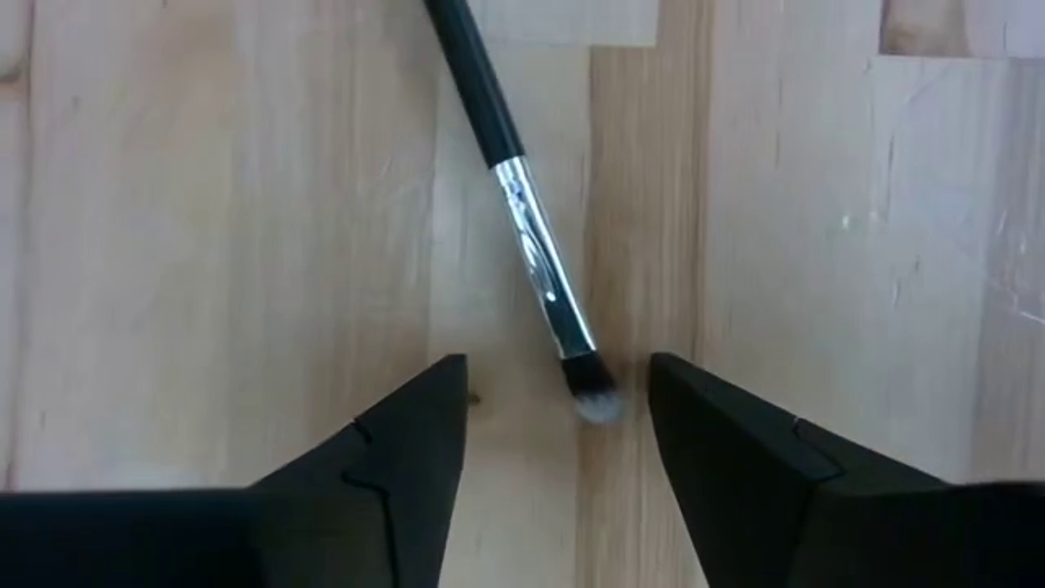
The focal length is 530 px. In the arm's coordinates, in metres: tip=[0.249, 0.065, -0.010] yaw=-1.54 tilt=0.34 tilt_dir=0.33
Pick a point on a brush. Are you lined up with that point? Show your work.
Brush: at (590, 378)
Where the gripper would land: (568, 382)
Gap right in the image ≈ 0.004 m
Gap up in the image ≈ 0.002 m
Image right, in the arm's axes = (cos(yaw), sin(yaw)) = (cos(-1.54), sin(-1.54)) = (0.031, -1.000)
Image up, in the arm's axes = (-sin(yaw), cos(yaw)) = (1.000, 0.031)
Move = gap right × image right + gap up × image up = 0.004 × (0.031, -1.000) + 0.002 × (1.000, 0.031) = (0.002, -0.004) m
Goal = tip + move = (0.249, 0.065) + (0.002, -0.004) = (0.251, 0.061) m
Length of the move = √(0.002² + (-0.004)²) = 0.004 m
Lined up (within 0.02 m)? 0.004 < 0.02, so yes
